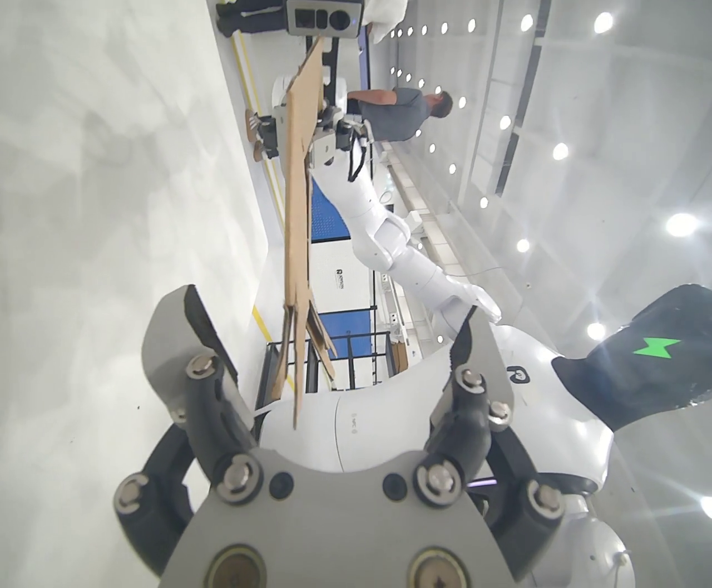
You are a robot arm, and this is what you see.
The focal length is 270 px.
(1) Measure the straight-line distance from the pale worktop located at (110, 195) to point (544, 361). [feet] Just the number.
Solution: 2.0
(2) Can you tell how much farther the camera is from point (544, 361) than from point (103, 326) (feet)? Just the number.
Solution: 0.7
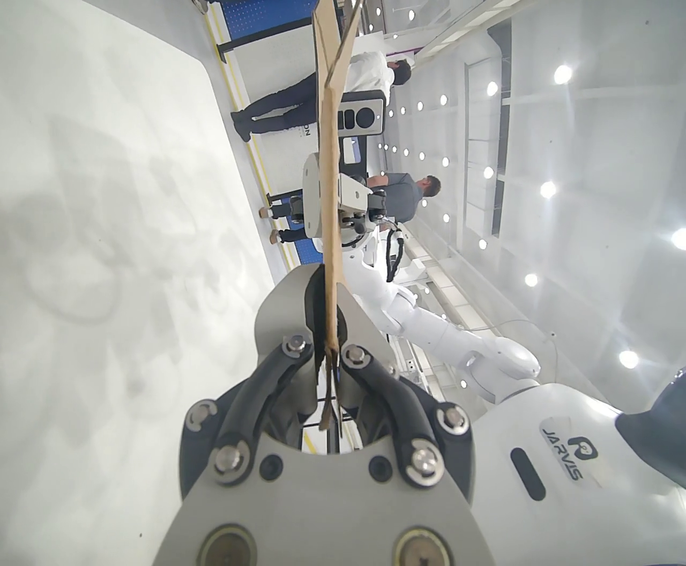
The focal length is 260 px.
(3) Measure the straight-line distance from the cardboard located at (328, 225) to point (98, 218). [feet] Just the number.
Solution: 0.7
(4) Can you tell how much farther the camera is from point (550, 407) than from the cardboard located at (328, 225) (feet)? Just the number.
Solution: 0.9
